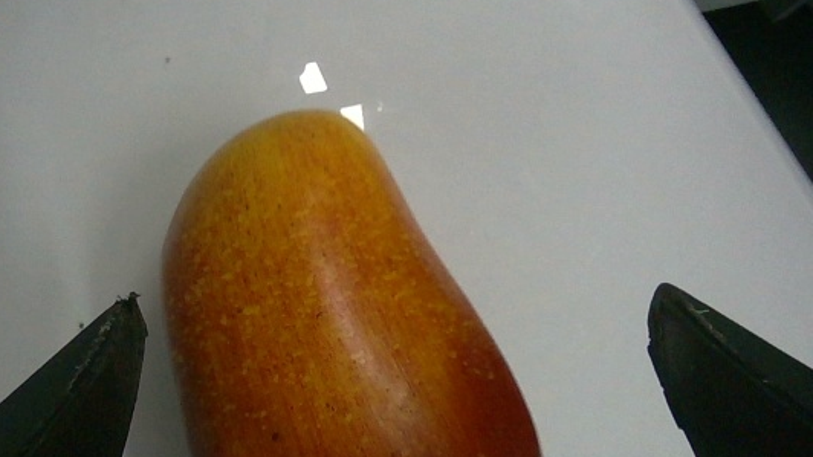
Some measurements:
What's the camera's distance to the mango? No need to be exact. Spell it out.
ten centimetres
